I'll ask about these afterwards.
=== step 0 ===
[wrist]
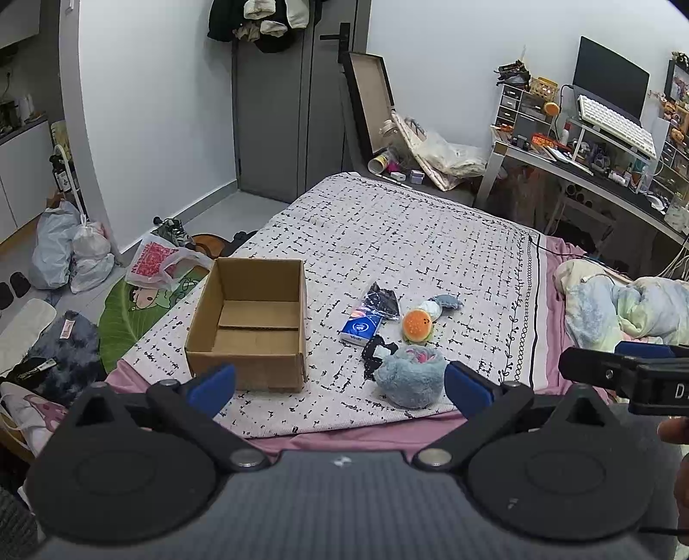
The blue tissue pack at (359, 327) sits 0.506 m from the camera.
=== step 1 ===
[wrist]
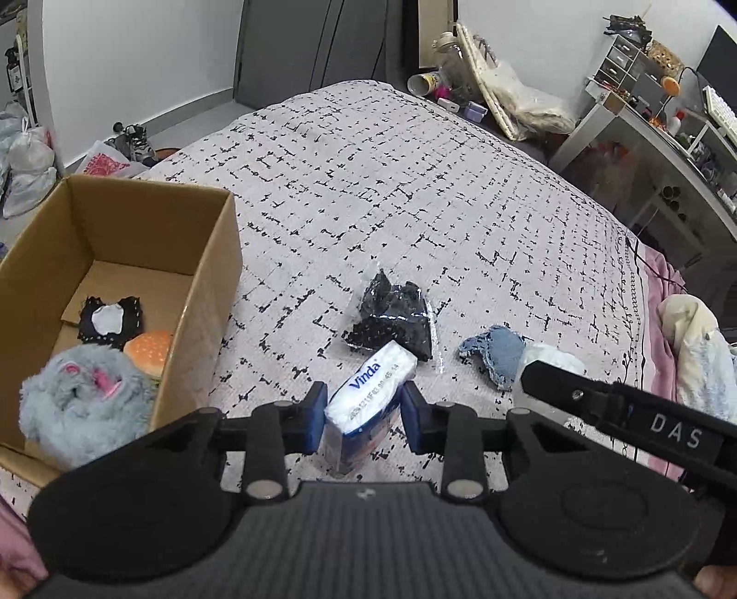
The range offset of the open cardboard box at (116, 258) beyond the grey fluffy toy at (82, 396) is 0.103 m.
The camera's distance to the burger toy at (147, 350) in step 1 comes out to 0.178 m.
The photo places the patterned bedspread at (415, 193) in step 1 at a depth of 0.389 m.
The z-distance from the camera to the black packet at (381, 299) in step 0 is 0.547 m.
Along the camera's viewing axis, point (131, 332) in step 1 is 0.197 m out.
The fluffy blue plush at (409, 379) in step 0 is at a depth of 0.390 m.
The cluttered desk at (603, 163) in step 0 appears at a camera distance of 0.843 m.
